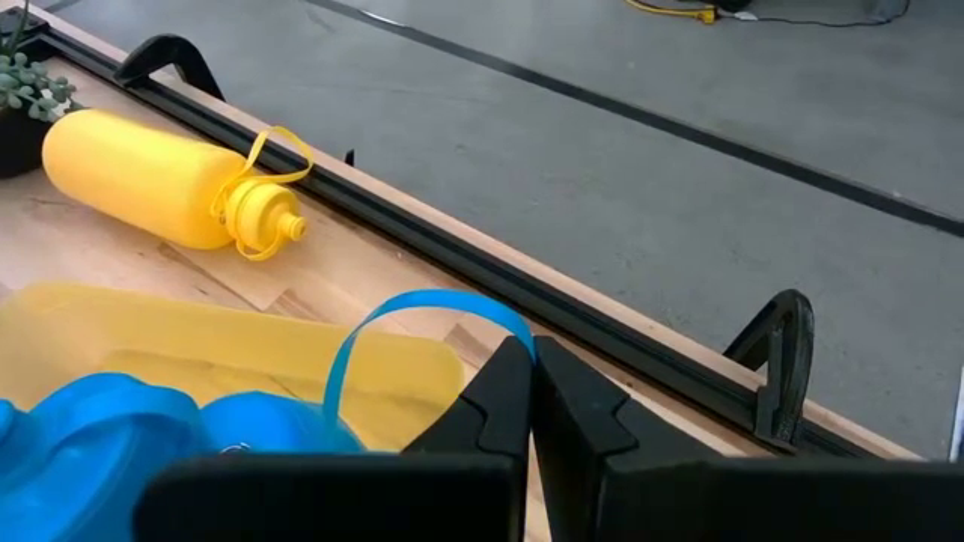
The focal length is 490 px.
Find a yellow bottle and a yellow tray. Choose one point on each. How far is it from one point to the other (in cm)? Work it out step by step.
Yellow bottle: pixel (166, 181), depth ≈ 32.5 cm
Yellow tray: pixel (208, 351), depth ≈ 31.0 cm
Gap across the image ≈ 11.7 cm
Depth gap = 32.5 - 31.0 = 1.5 cm
Distance = sqrt(gap across the image^2 + depth gap^2) = sqrt(11.7^2 + 1.5^2) = 11.8 cm
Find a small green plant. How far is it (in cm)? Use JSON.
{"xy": [38, 92], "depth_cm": 39.5}
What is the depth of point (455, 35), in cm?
215.0
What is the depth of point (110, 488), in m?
0.110
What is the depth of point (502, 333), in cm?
32.8
